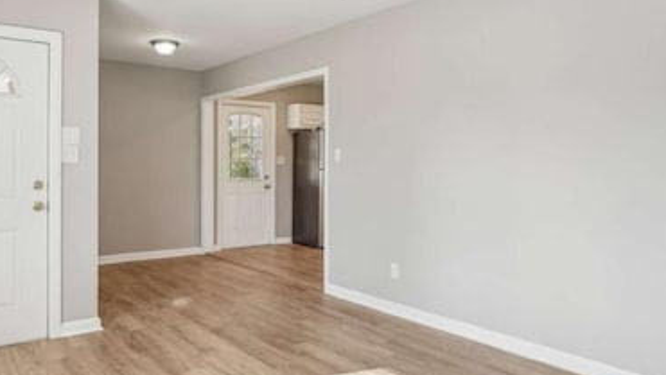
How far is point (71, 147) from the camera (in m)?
3.883
